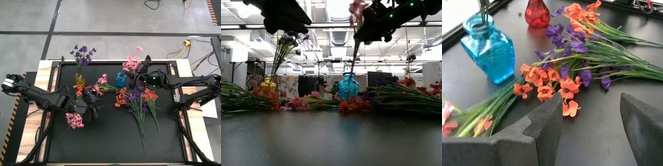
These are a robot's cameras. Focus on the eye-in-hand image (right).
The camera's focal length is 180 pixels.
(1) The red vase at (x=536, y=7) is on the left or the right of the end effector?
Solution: left
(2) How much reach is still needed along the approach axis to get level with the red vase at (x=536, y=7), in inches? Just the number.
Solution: 15.1
